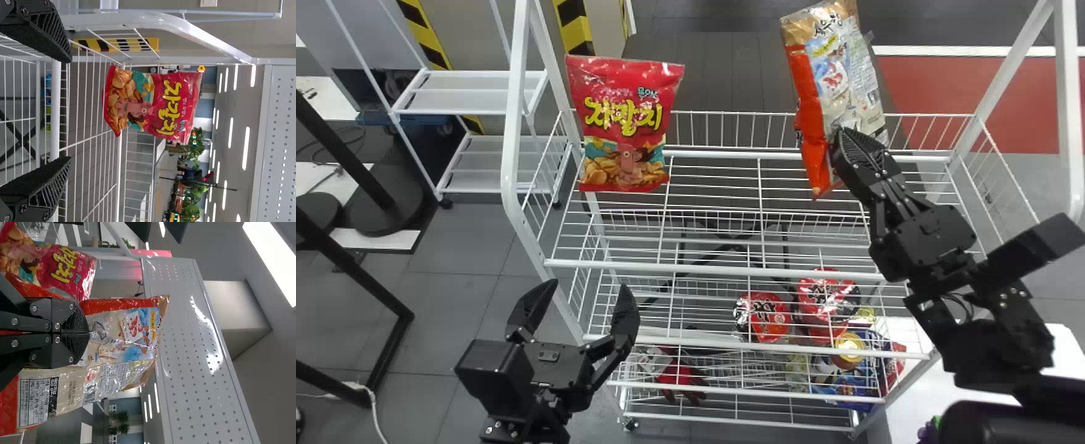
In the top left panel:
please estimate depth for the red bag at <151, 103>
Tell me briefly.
Along the camera's viewing axis, the red bag at <151, 103> is 39.3 cm out.
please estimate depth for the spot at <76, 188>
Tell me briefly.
Along the camera's viewing axis, the spot at <76, 188> is 63.7 cm out.
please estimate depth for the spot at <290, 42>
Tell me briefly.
Along the camera's viewing axis, the spot at <290, 42> is 125.2 cm out.
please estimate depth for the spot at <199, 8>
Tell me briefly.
Along the camera's viewing axis, the spot at <199, 8> is 138.3 cm out.
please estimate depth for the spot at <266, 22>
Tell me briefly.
Along the camera's viewing axis, the spot at <266, 22> is 127.9 cm out.
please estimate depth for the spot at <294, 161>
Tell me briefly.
Along the camera's viewing axis, the spot at <294, 161> is 42.0 cm out.
